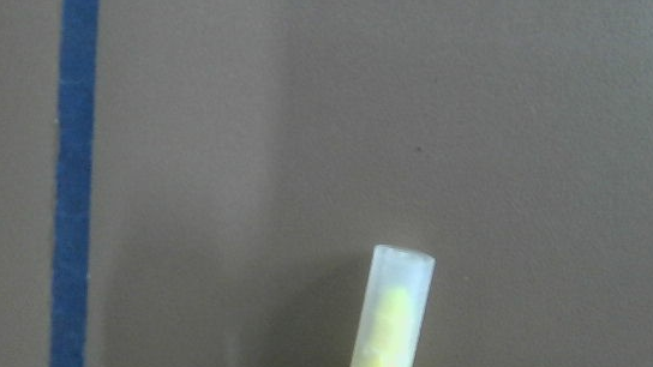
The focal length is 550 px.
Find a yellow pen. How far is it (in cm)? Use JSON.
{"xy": [400, 272], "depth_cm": 14.4}
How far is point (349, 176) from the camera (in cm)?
15.1
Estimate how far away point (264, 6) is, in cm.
14.9
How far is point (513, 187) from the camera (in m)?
0.15
